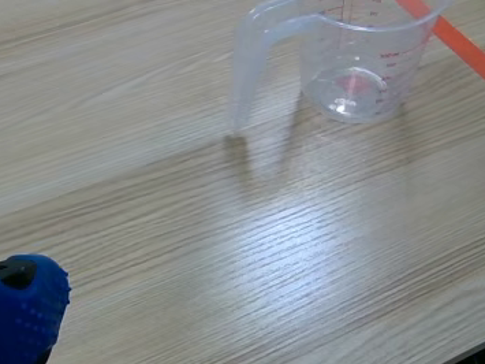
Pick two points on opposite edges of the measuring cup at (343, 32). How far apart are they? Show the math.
True size ≈ 11.4 cm
Opposite edges: (236, 39), (430, 28)
Size in pixels = √((430 − 236)² + (39 − 28)²) = 194 px
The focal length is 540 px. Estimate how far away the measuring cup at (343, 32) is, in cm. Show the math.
Depth = focal length × true size ÷ size in pixels = 540 × 11.4 ÷ 194 = 31.7 cm
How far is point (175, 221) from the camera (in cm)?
33.6
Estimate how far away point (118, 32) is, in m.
0.440
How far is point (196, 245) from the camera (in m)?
0.325
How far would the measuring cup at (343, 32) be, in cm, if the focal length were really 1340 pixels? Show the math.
Depth = focal length × true size ÷ size in pixels = 1340 × 11.4 ÷ 194 = 78.7 cm
